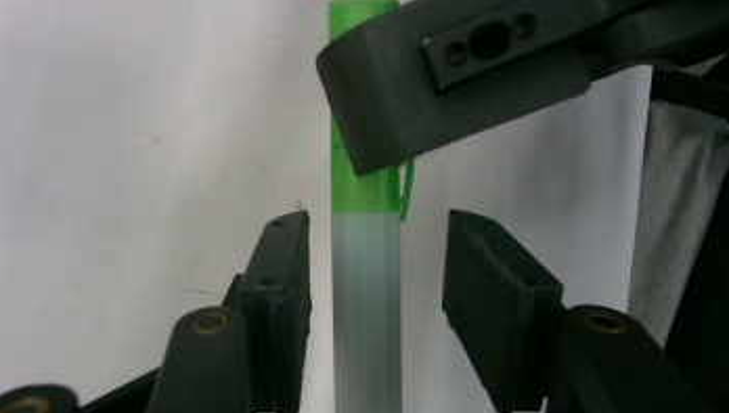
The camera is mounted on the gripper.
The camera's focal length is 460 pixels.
Calculate the distance from the surface at (396, 28) to the barrel at (365, 321). I need it in centimetres.
Answer:
5.4 cm
Calculate the distance from the surface at (568, 170) to the surface at (411, 258). I need it in centimetres.
Answer:
7.1 cm
Calculate the distance from the surface at (246, 166) to the surface at (9, 84). I need it in centimetres.
Answer:
9.9 cm
Calculate the distance from the surface at (68, 164) to the surface at (591, 63). I need it in centimetres.
Answer:
17.5 cm
